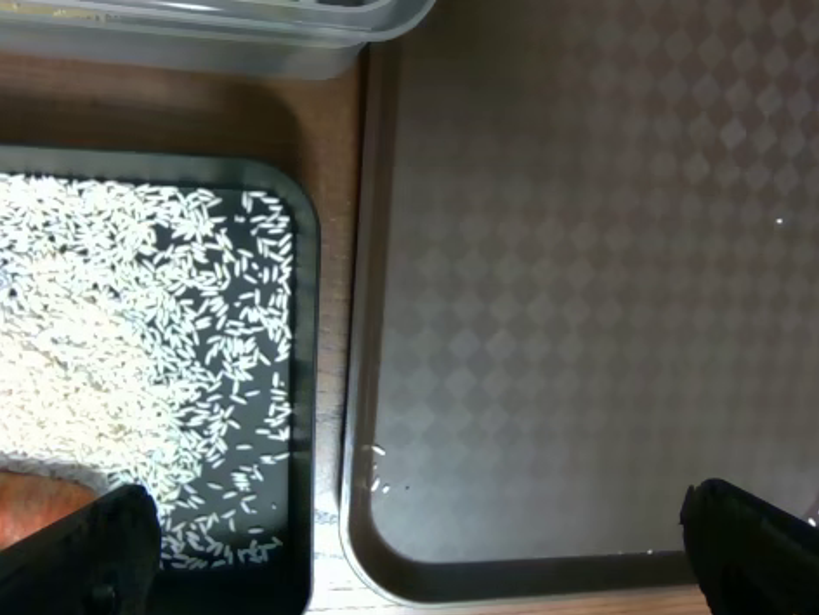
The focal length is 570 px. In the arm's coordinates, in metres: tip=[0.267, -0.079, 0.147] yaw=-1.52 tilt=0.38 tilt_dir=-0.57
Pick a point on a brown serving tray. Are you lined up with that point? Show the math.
Brown serving tray: at (661, 167)
Where the gripper would land: (333, 337)
Gap right in the picture ≈ 0.153 m
Gap up in the picture ≈ 0.077 m
Picture right, in the arm's axes = (cos(yaw), sin(yaw)) = (cos(-1.52), sin(-1.52)) = (0.051, -0.999)
Picture up, in the arm's axes = (-sin(yaw), cos(yaw)) = (0.999, 0.051)
Move = gap right · picture right + gap up · picture up = 0.153 · (0.051, -0.999) + 0.077 · (0.999, 0.051) = (0.085, -0.149) m
New position = tip + move = (0.267, -0.079) + (0.085, -0.149) = (0.352, -0.228) m
Length of the move = √(0.085² + (-0.149)²) = 0.172 m
Lined up (within 0.02 m)? 0.172 ≥ 0.02, so no
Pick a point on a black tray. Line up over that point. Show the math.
Black tray: at (245, 596)
Where the gripper would land: (333, 337)
Gap right in the picture ≈ -0.041 m
Gap up in the picture ≈ -0.113 m
Picture right, in the arm's axes = (cos(yaw), sin(yaw)) = (cos(-1.52), sin(-1.52)) = (0.051, -0.999)
Picture up, in the arm's axes = (-sin(yaw), cos(yaw)) = (0.999, 0.051)
Move = gap right · picture right + gap up · picture up = -0.041 · (0.051, -0.999) + (-0.113) · (0.999, 0.051) = (-0.115, 0.035) m
New position = tip + move = (0.267, -0.079) + (-0.115, 0.035) = (0.152, -0.044) m
Length of the move = √((-0.115)² + 0.035²) = 0.120 m
Lined up before the move (within 0.02 m)? 0.120 ≥ 0.02, so no
